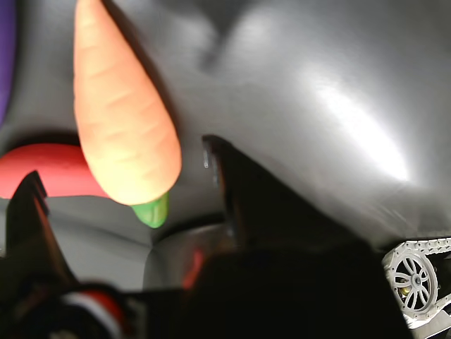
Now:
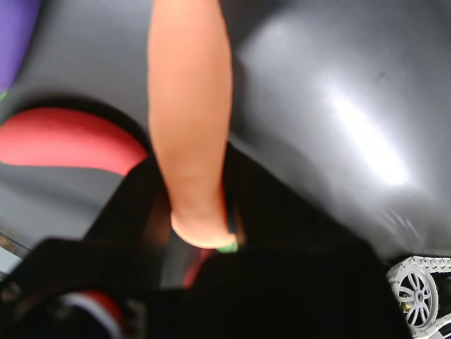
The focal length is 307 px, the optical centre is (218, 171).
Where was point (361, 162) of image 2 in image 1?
[337, 162]
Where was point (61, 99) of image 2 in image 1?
[48, 134]
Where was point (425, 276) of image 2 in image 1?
[421, 259]
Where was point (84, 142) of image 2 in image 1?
[74, 173]
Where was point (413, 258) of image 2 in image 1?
[406, 243]
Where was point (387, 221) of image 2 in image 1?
[373, 212]
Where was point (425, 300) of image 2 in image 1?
[424, 283]
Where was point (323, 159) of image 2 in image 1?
[299, 164]
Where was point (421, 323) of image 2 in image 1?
[422, 306]
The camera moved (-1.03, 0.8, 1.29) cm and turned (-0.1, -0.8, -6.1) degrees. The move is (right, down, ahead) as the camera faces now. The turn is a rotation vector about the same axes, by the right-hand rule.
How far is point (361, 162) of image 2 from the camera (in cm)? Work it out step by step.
In image 1: (337, 162)
Lens distortion: too large to triangulate
Depth ≈ 18.5 cm
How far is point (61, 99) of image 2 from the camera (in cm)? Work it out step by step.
In image 1: (48, 134)
Lens distortion: too large to triangulate
Depth ≈ 16.3 cm
